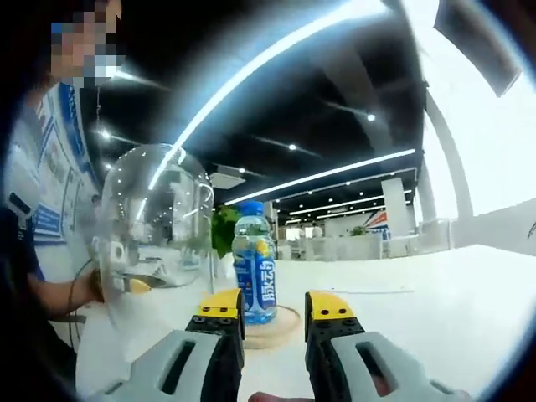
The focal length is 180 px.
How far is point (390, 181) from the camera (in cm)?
424.9
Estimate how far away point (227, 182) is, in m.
4.297
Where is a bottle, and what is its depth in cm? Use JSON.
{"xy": [254, 247], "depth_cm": 26.4}
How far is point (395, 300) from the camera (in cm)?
28.2
